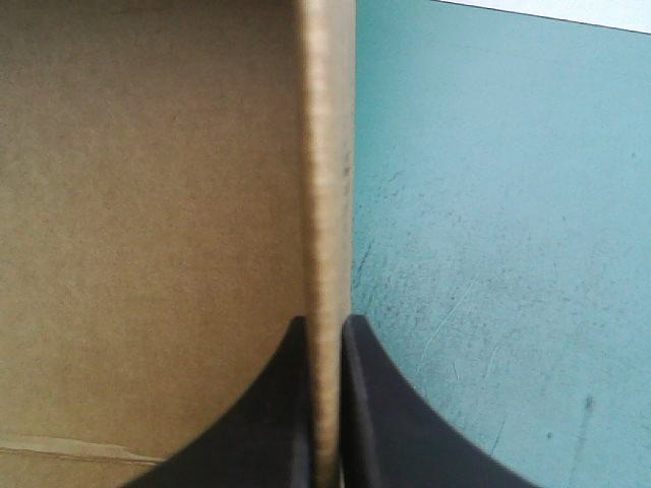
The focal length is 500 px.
Q1. How far is the point at (520, 453) from me, looking through this camera, in centimeters? Leave out the unit.
A1. 36.0

Q2. How do the point at (409, 50) and the point at (471, 348) compare, which is closer to the camera?
A2. point at (471, 348)

Q3. What's the z-distance of the point at (617, 463) from the camera, in centimeters? Leave out the unit.
A3. 35.1

Q4. Under 17 cm from the camera, the point at (462, 308)?
A4. No.

Q5. depth of the point at (456, 228)
(Unit: centimeters) Leave out the unit.
A5. 43.4

Q6. What's the depth to the point at (447, 87), in centimeters? Leave out the unit.
A6. 49.3

